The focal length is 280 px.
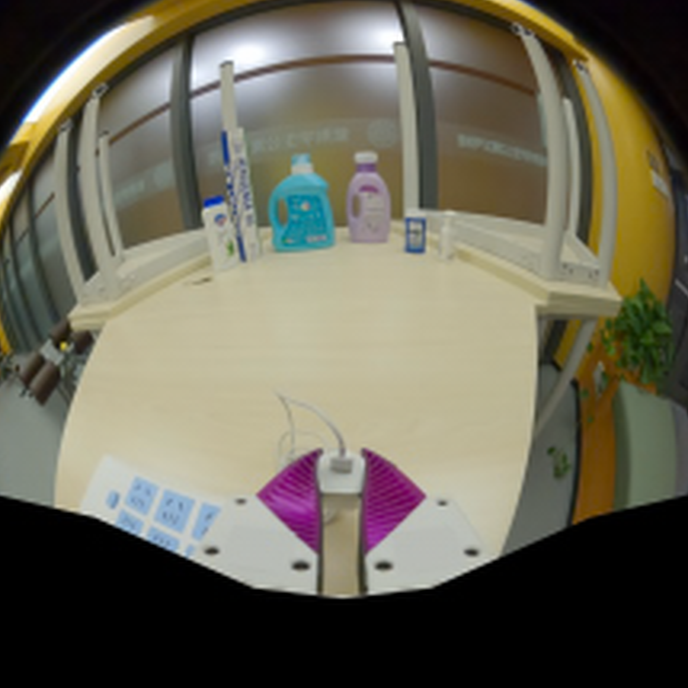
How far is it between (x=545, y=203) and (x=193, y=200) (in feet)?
5.151

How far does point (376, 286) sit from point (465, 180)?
2.553 feet

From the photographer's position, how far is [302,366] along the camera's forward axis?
360 mm

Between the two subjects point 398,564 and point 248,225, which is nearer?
point 398,564

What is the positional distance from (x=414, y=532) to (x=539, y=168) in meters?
1.378

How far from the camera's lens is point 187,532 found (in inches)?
6.10

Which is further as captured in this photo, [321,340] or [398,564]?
[321,340]

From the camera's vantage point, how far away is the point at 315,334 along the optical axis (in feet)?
1.370

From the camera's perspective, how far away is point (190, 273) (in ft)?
2.355

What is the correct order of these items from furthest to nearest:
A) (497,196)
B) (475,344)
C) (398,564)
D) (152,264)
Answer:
(497,196) → (152,264) → (475,344) → (398,564)

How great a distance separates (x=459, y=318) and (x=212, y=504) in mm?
425

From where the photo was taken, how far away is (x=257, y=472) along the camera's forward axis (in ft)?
0.779

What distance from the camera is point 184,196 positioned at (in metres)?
0.925

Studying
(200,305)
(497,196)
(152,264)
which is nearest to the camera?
(200,305)

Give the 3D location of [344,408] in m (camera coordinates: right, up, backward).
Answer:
(0.000, -0.070, -0.301)

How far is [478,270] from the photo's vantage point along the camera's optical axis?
0.600 meters

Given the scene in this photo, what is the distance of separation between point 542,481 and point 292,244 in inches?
52.32

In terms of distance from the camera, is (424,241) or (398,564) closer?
(398,564)

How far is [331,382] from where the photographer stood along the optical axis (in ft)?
1.096

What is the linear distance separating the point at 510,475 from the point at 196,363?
0.424 m

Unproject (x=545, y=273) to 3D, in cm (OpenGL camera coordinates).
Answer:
(44.8, 15.7, -48.7)

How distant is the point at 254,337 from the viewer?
422mm

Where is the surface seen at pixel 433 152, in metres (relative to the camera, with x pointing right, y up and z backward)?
(0.328, 0.702, -0.805)
